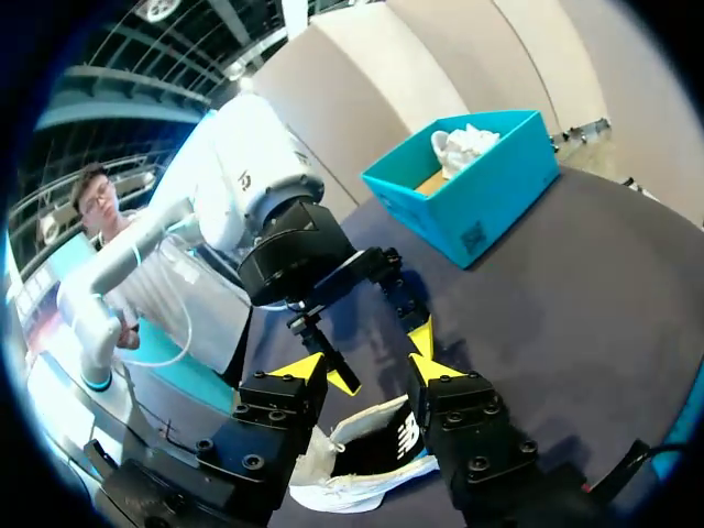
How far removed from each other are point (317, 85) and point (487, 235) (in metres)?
1.587

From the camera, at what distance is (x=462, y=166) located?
0.441 meters

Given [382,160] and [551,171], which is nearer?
[551,171]

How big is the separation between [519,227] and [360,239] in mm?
439

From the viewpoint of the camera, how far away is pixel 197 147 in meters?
1.129

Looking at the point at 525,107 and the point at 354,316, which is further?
the point at 525,107

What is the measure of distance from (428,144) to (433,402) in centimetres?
67.1

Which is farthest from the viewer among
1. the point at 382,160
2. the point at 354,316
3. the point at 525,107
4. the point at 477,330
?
the point at 525,107

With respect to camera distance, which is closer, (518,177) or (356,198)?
(518,177)

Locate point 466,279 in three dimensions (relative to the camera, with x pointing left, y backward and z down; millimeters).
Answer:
(-154, -336, 14)

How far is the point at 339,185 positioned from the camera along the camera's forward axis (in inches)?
70.19

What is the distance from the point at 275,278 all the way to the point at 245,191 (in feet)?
0.360

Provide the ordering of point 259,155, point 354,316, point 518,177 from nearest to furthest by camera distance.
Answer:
point 259,155 < point 518,177 < point 354,316

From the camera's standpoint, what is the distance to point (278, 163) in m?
0.193

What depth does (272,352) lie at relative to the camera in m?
0.564

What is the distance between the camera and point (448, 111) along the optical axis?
144.5 centimetres

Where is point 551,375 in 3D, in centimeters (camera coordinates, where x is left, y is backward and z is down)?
(-19.7, -17.0, 11.2)

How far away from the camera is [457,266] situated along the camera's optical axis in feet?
1.203

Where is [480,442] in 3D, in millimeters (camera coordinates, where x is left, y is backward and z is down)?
(-35, -51, 53)

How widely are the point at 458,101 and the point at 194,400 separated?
3722 mm

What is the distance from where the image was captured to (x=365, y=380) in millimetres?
332

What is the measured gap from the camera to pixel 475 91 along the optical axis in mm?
1371

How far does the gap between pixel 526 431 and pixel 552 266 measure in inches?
8.43
